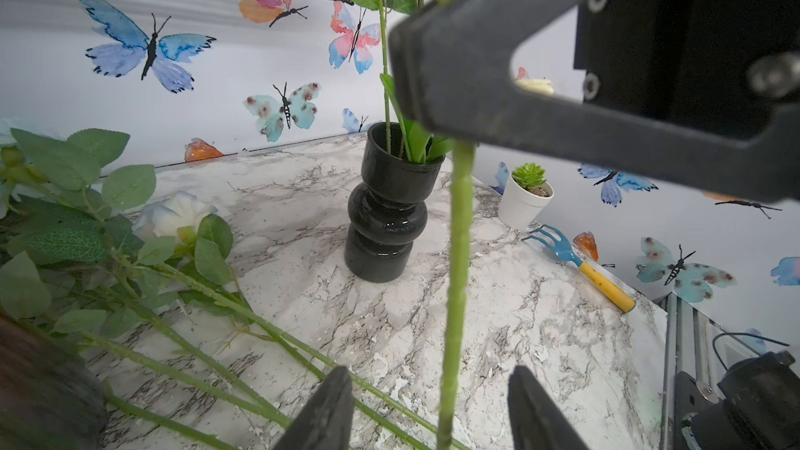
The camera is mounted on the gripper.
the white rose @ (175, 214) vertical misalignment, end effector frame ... Down 68 mm.
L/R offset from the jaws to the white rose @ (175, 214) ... Left 274 mm.
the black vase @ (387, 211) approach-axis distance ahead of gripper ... 257 mm.
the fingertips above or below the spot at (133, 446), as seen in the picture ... Above.
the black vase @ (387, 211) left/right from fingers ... Left 43 mm.
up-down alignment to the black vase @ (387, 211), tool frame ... Down 80 mm.
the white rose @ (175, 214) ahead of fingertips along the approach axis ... 230 mm.
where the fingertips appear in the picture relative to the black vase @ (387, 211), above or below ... Below.
